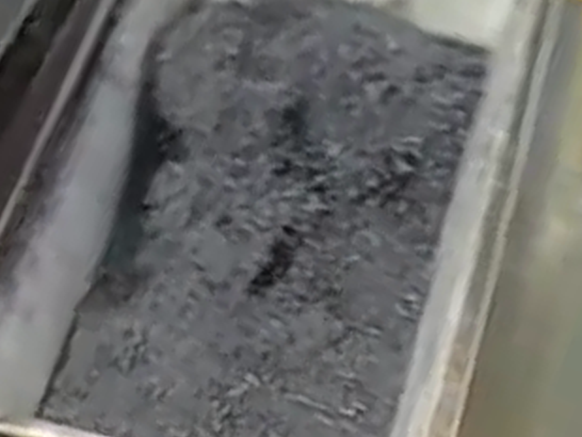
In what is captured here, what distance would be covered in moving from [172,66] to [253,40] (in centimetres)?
13.3

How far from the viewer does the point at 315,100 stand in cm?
158.7

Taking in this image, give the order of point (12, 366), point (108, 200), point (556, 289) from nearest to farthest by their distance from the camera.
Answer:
point (12, 366), point (108, 200), point (556, 289)

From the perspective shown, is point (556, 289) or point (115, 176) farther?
point (556, 289)

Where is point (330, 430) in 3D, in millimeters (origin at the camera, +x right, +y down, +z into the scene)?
(53, 281, 1503)

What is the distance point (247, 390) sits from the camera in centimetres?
154.1

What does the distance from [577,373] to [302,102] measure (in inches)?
28.97

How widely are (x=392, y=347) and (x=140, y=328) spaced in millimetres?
348

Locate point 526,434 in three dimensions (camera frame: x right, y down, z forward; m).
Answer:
(0.423, 0.387, 2.044)

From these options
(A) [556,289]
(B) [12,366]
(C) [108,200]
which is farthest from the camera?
(A) [556,289]

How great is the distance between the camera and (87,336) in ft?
5.131

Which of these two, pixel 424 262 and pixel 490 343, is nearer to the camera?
pixel 424 262

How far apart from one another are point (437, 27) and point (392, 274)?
49.6cm

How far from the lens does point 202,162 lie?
1617 mm

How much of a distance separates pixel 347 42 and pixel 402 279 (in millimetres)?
329

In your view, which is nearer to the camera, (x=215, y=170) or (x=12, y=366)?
(x=12, y=366)

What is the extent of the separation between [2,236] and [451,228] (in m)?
0.592

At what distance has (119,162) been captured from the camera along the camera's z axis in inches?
62.58

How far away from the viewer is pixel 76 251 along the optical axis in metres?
1.526

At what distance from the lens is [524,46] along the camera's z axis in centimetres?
160.2

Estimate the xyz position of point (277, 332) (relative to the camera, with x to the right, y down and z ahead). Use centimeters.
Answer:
(-1.8, 15.8, 158.3)

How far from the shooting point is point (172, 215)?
5.294 feet

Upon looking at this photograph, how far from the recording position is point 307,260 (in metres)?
1.615
